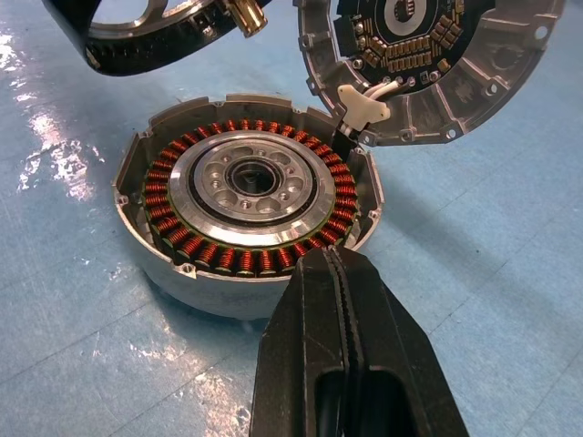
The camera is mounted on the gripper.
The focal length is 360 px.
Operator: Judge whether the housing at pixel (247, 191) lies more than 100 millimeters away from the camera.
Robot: Yes.
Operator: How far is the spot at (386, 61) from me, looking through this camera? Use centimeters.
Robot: 13
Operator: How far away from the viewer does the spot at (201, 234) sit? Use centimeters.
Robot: 12
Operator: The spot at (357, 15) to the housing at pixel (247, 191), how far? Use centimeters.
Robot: 8
